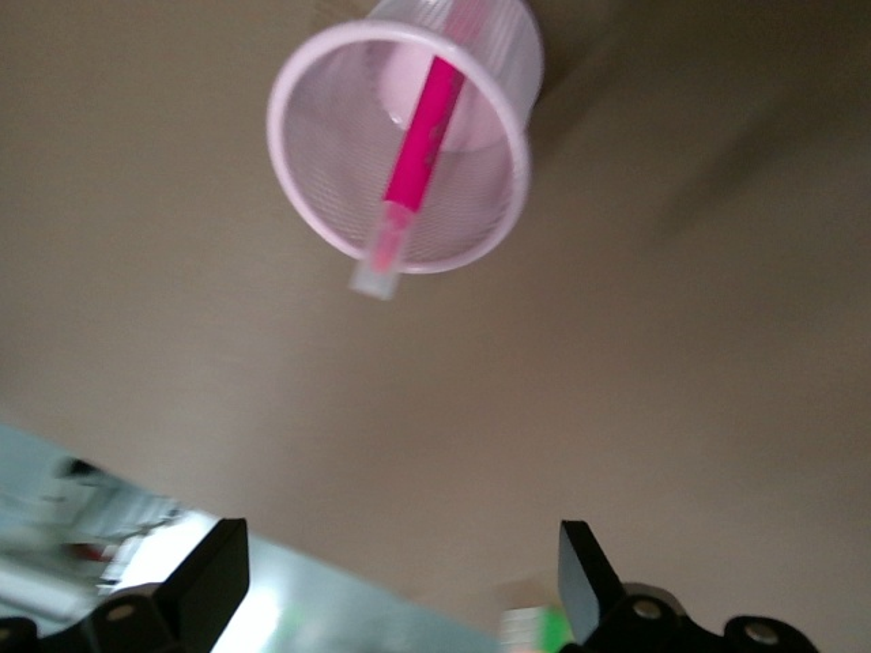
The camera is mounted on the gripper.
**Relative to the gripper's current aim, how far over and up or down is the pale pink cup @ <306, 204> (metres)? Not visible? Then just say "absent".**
left by 0.036 / up by 0.104

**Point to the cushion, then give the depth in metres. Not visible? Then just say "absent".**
absent

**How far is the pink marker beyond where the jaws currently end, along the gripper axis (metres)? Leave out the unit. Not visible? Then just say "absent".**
0.036

